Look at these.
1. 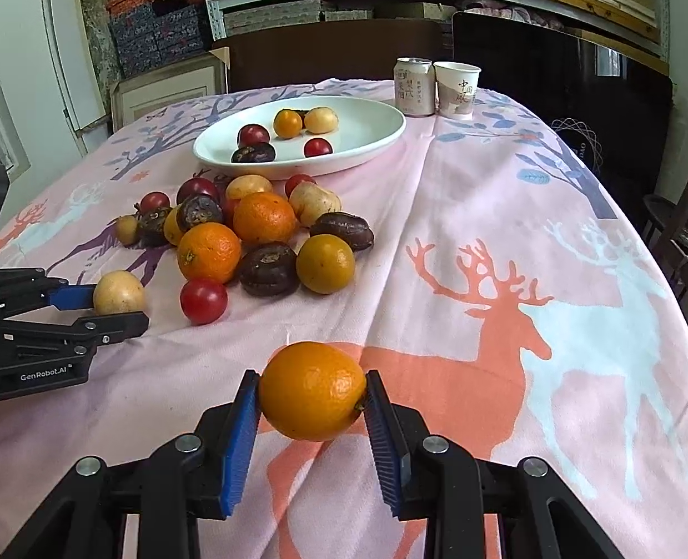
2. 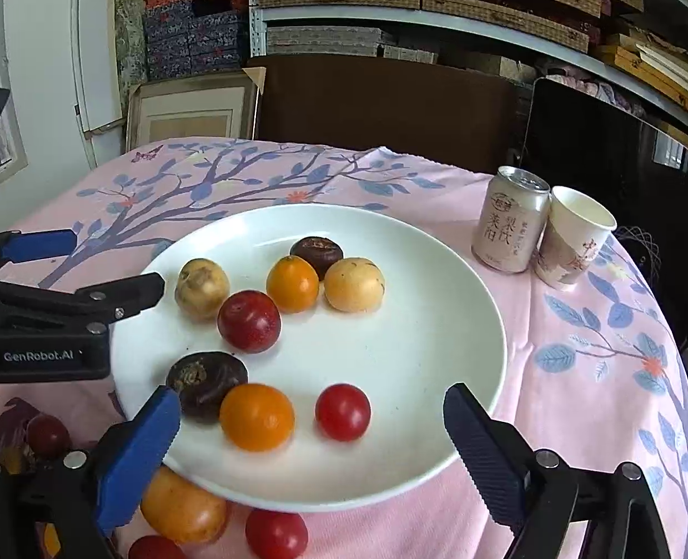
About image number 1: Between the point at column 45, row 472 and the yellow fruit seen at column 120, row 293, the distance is 5.2 in.
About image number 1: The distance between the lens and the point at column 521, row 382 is 6.4 in.
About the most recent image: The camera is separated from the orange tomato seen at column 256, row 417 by 5.7 in.
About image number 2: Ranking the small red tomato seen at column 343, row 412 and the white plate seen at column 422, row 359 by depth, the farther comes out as the white plate.
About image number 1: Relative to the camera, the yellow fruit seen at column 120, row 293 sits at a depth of 7.8 in.
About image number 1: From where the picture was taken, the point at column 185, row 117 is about 23.3 in away.
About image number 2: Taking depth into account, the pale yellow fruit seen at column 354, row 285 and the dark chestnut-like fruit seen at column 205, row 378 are 4.6 in apart.
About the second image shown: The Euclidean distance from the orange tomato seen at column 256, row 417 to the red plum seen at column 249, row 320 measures 2.5 in.
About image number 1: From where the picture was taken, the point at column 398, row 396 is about 6.5 in away.
